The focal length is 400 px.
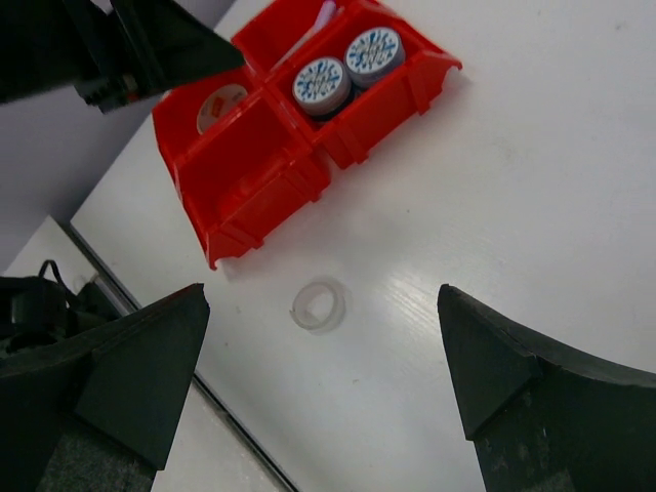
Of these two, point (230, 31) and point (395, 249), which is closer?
point (395, 249)

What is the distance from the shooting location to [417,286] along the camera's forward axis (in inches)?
15.41

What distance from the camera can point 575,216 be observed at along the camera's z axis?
1.169 feet

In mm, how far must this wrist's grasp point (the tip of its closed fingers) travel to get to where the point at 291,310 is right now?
297

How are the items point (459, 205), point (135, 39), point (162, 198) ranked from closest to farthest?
point (135, 39) → point (459, 205) → point (162, 198)

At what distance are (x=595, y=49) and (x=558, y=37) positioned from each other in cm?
4.1

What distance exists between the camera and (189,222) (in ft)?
1.791

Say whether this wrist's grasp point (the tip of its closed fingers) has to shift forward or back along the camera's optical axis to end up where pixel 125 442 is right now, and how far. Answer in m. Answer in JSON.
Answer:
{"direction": "back", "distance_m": 0.056}

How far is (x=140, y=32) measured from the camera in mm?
242

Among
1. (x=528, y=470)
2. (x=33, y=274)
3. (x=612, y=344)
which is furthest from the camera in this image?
(x=33, y=274)

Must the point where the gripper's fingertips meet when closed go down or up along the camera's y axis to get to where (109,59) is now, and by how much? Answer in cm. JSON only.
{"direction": "up", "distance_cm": 13.0}

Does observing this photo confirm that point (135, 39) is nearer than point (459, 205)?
Yes

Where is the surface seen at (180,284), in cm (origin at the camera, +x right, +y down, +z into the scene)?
(-20.0, 5.3, 51.5)

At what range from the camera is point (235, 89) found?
0.547 metres

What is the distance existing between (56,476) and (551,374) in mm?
92

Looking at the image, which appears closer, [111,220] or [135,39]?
[135,39]

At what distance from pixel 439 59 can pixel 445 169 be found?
11.1 centimetres

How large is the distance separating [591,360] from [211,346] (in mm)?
442

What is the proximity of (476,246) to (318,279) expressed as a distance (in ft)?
0.546

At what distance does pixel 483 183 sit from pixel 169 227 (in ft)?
1.358

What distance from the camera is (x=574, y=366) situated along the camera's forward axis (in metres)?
0.074

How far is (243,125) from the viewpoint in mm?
470

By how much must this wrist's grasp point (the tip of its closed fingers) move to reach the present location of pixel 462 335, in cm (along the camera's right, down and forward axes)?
(4.3, 0.8, -3.0)

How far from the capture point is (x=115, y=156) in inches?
27.92

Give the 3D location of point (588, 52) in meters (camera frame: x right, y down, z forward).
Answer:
(0.256, -0.193, 0.404)

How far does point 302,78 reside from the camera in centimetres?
44.9

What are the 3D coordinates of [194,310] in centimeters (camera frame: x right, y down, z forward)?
(-4.8, 2.3, 13.6)
